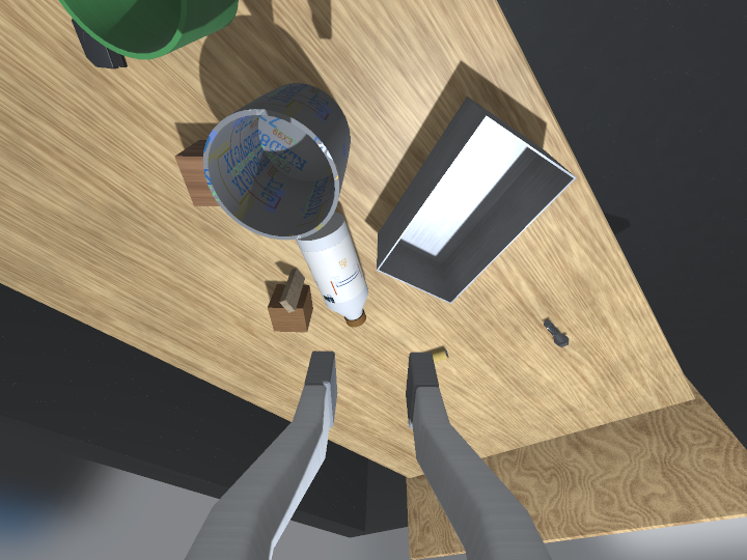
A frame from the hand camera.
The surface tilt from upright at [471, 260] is 0 degrees.
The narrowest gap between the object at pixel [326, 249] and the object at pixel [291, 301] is 2.9 cm.
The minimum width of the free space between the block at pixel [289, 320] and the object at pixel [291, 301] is 0.9 cm.
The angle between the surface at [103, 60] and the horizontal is 0 degrees.
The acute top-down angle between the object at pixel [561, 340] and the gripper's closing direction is 47 degrees.
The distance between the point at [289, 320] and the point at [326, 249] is 14.5 cm.
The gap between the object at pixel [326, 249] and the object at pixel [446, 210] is 2.8 cm.
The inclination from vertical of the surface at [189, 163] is 90 degrees.
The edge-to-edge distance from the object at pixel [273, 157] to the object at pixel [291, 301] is 12.5 cm.
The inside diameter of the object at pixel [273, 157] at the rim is 9.4 cm.
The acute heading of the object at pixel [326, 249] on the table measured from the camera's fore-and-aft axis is 16 degrees.
